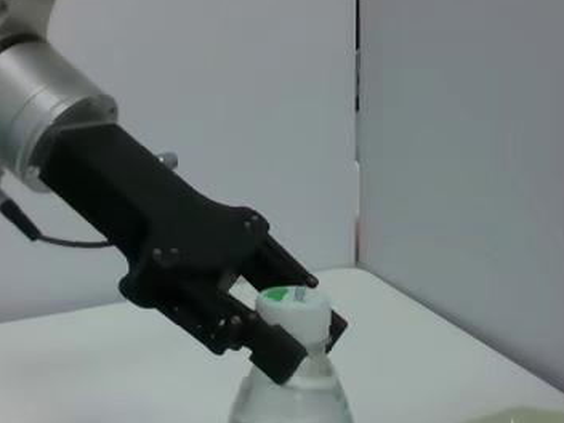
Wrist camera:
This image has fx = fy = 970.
Looking at the white cap, how wide is it?
3.3 cm
